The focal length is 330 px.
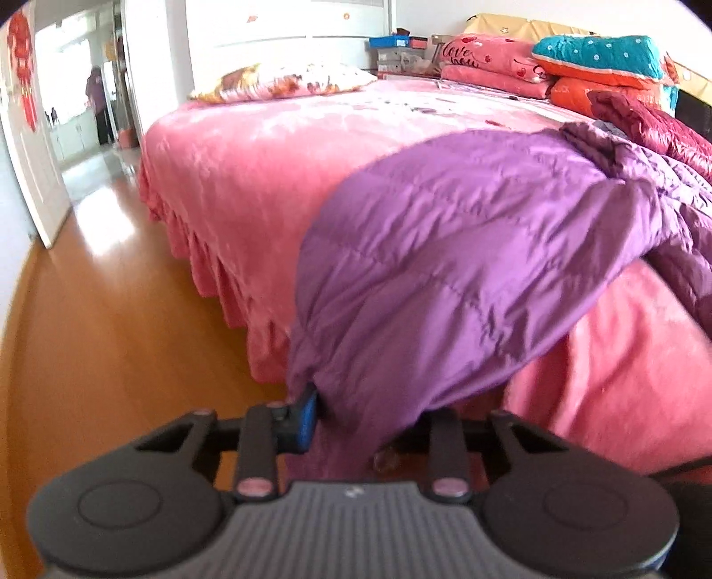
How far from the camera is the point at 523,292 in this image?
0.407ft

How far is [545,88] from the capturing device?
1.075 metres

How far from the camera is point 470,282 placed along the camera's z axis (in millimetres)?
123

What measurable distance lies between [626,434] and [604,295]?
0.068 meters

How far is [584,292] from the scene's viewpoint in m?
0.117

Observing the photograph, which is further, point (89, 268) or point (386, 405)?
point (89, 268)

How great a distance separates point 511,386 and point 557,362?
0.024 metres

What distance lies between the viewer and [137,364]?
0.697 meters

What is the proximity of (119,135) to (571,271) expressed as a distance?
153.61 inches

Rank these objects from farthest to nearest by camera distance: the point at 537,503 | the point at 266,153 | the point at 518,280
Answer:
the point at 266,153, the point at 518,280, the point at 537,503

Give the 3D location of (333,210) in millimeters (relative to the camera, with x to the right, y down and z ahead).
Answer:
(-13, -60, 188)

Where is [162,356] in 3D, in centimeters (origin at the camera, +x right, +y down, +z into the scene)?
(-47.7, 10.6, 72.0)

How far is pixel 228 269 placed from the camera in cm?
39.4

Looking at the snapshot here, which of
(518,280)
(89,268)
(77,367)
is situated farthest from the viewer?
(89,268)

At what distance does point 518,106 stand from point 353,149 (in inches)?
29.52

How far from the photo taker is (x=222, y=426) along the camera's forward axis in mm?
91

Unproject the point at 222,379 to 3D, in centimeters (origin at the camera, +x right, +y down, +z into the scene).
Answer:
(-29.0, 14.3, 67.5)

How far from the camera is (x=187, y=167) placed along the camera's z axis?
0.412m

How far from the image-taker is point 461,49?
126.4 centimetres

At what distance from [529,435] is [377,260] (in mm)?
105

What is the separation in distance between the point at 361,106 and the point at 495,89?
1307mm

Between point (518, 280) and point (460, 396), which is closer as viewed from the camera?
point (460, 396)

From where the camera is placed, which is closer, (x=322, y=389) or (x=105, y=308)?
(x=322, y=389)
